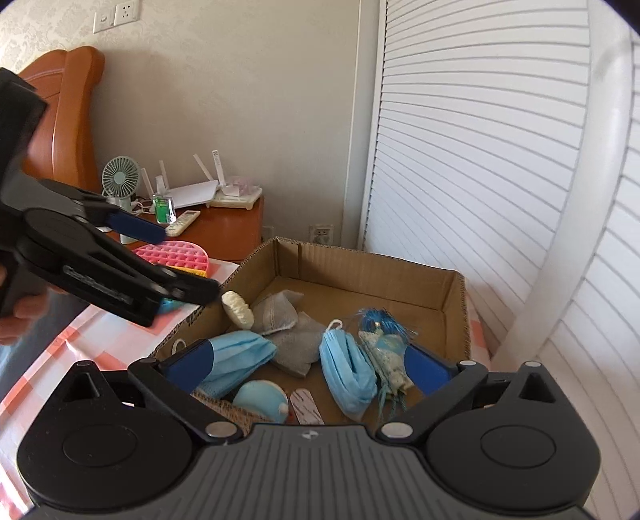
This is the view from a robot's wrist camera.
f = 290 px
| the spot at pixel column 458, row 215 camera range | 44.9 cm. |
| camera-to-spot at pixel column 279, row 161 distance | 89.2 cm. |
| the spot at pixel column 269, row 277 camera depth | 40.6 cm. |
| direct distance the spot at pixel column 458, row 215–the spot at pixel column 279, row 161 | 61.7 cm. |
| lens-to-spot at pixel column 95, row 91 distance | 63.8 cm. |
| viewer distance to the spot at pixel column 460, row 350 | 24.8 cm. |
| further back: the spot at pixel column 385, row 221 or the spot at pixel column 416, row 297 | The spot at pixel column 385, row 221. |
